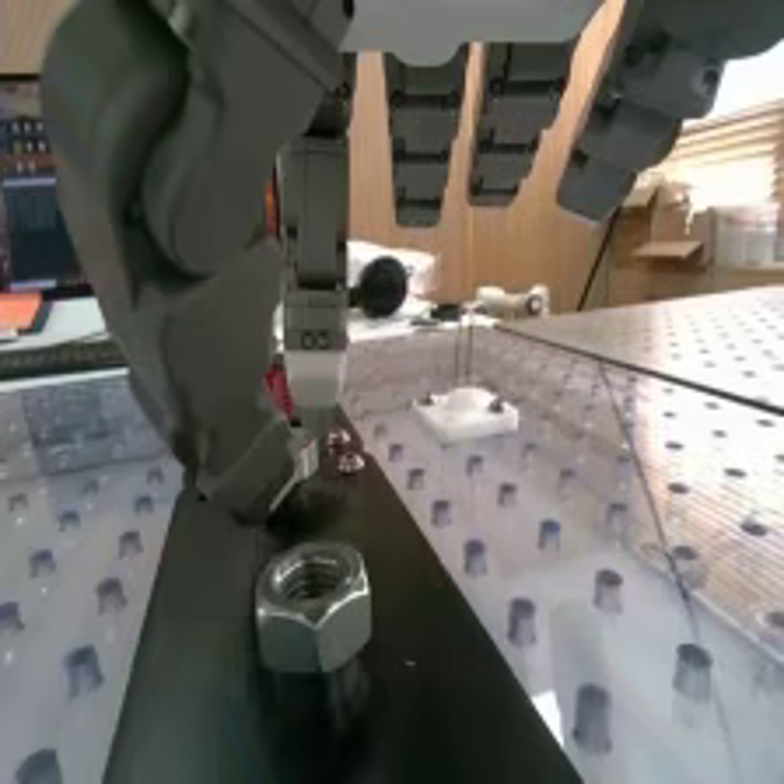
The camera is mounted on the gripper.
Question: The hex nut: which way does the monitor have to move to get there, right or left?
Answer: right

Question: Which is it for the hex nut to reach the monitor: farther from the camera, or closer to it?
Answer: farther

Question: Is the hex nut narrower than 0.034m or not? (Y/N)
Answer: Y

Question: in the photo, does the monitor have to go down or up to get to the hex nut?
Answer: down

